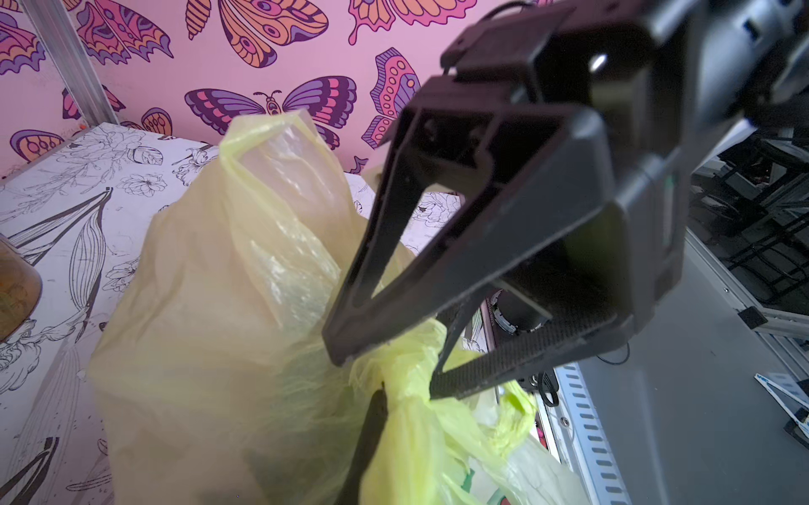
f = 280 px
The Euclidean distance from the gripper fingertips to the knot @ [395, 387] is 1.0cm.
